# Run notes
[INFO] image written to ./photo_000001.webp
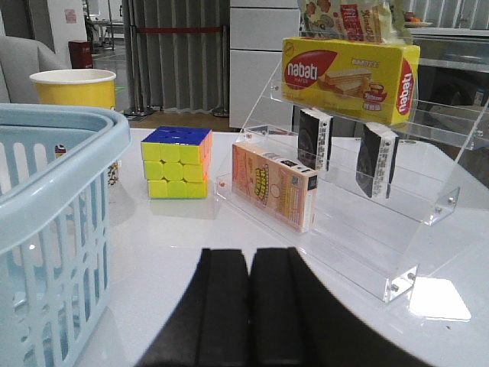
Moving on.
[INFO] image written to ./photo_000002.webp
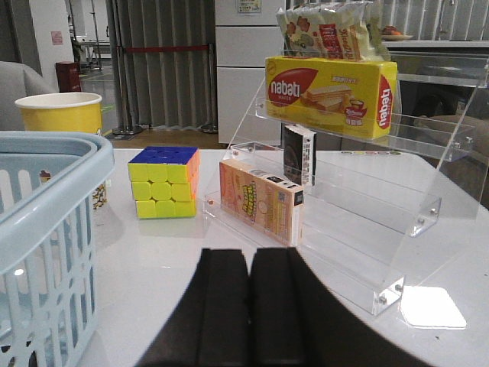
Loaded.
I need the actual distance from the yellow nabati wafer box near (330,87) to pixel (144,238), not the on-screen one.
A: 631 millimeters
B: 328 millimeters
B: 328 millimeters

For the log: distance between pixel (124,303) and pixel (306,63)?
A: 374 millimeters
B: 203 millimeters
A: 374 millimeters

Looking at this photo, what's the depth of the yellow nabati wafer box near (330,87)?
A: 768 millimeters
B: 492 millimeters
B: 492 millimeters

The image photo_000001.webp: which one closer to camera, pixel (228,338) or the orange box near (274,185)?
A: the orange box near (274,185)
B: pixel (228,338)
B: pixel (228,338)

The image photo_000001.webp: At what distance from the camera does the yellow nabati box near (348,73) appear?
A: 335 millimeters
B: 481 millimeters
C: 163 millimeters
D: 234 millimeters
B: 481 millimeters

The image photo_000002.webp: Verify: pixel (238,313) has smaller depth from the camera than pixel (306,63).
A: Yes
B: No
A: Yes

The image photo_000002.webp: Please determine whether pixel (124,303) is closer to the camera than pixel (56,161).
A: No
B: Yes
A: No

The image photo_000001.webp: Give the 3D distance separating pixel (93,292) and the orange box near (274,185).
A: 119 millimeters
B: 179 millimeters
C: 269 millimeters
C: 269 millimeters

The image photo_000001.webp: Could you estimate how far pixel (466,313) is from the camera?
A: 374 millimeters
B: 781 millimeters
A: 374 millimeters

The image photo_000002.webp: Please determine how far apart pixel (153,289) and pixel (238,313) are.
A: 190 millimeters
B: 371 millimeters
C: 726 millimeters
B: 371 millimeters

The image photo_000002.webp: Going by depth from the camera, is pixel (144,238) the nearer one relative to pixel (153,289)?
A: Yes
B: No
B: No

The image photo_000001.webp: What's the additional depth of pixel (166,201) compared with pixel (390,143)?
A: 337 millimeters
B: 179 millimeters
B: 179 millimeters

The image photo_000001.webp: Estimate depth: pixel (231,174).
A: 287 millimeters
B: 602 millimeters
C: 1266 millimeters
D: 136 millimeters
B: 602 millimeters

